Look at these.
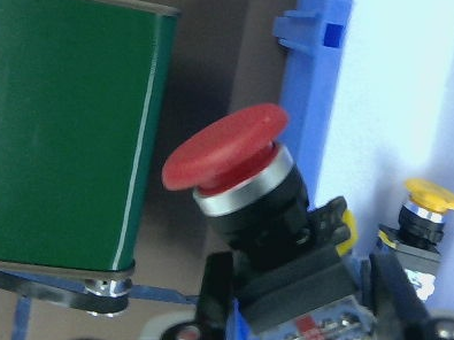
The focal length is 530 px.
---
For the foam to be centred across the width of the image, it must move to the left.
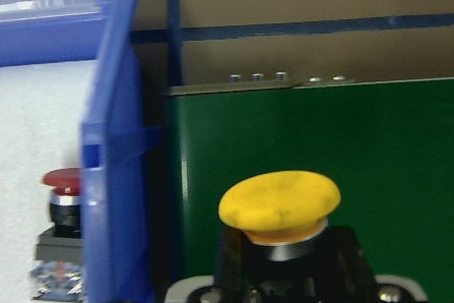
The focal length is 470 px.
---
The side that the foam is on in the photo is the left.
